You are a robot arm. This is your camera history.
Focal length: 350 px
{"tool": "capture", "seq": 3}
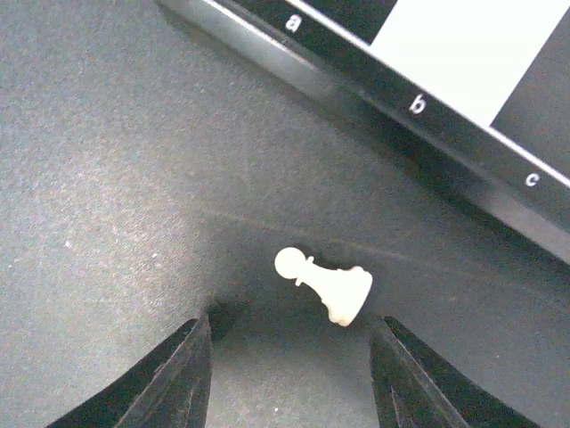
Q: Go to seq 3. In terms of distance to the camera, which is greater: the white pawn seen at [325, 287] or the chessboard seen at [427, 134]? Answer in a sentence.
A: Of the white pawn seen at [325, 287] and the chessboard seen at [427, 134], the one farther from the camera is the white pawn.
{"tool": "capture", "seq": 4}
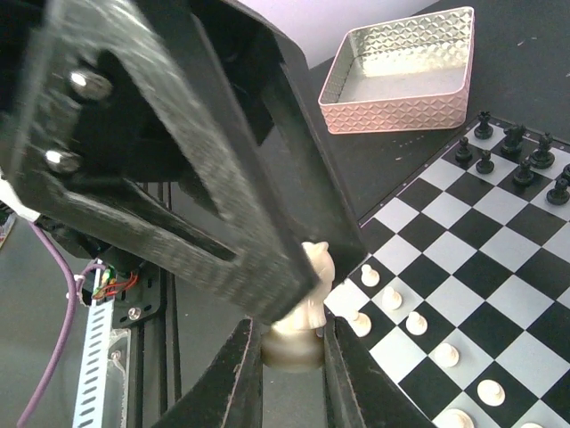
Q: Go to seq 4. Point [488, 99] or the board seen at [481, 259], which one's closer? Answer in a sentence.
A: The nearer to the camera, of the board seen at [481, 259] and point [488, 99], is the board seen at [481, 259].
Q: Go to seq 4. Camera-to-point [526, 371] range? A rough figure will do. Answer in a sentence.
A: Point [526, 371] has a depth from the camera of 234 millimeters.
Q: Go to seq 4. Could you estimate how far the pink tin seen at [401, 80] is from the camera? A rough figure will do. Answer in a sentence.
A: The pink tin seen at [401, 80] has a depth from the camera of 485 millimeters.
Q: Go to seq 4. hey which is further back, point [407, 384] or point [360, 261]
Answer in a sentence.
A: Between point [407, 384] and point [360, 261], the one lying at greater depth is point [407, 384].
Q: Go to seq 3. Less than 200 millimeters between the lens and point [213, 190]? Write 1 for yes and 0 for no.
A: 1
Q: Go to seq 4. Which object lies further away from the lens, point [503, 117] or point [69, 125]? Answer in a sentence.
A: Measured from the camera, the farther of point [503, 117] and point [69, 125] is point [503, 117].
